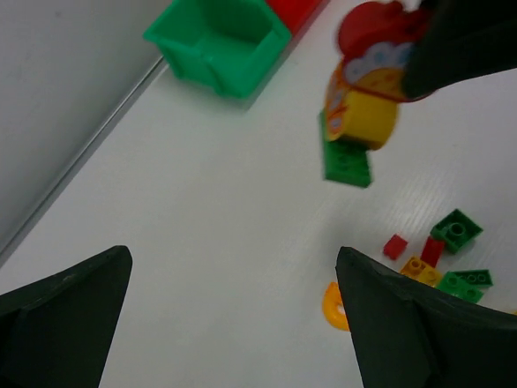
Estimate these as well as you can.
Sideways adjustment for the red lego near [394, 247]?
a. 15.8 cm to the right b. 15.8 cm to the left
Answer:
a. 15.8 cm to the right
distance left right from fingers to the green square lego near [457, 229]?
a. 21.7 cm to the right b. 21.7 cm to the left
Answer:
a. 21.7 cm to the right
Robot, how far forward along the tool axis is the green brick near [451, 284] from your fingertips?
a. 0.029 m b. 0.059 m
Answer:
b. 0.059 m
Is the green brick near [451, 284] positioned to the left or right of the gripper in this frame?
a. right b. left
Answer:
a. right
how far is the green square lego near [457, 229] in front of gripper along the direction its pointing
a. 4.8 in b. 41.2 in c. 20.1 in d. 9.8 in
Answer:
a. 4.8 in
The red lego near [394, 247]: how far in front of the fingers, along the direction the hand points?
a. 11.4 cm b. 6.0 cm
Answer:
a. 11.4 cm
